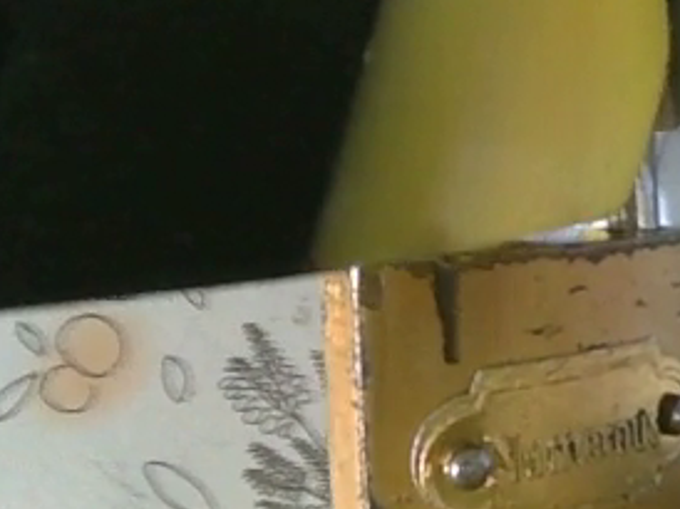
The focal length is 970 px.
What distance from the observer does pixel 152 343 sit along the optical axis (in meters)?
0.142

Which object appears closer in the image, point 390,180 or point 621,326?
point 390,180

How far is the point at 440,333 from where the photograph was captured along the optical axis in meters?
0.064

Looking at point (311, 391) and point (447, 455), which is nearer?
point (447, 455)

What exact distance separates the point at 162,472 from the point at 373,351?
84 millimetres

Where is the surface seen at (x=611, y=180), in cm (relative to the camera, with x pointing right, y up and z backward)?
(1.7, 0.5, -5.9)

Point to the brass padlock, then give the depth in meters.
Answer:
(519, 443), 0.067 meters

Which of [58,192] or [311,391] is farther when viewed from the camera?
[311,391]

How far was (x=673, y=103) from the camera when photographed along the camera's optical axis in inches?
3.12

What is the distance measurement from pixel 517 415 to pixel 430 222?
0.028 metres

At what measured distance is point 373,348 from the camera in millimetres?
63

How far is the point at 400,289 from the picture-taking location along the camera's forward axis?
0.207 feet

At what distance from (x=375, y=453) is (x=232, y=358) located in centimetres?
8.1

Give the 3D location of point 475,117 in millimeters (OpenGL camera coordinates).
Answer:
(6, 6, -43)

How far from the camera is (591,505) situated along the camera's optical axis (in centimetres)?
7.0

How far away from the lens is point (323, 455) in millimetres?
143

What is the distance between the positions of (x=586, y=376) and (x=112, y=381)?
8.8cm

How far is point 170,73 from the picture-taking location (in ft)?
0.119
